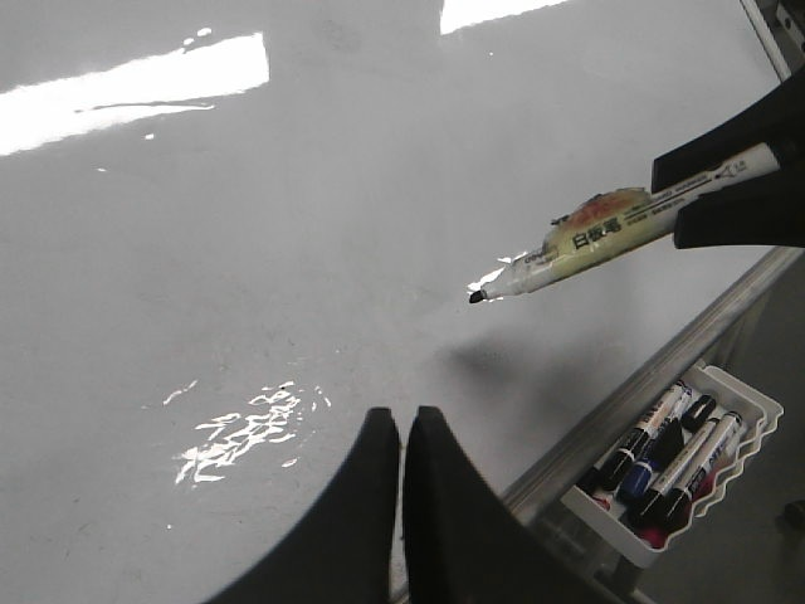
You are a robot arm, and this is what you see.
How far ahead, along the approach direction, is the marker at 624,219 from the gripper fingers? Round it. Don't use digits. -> Twelve centimetres.
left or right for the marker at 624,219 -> Right.
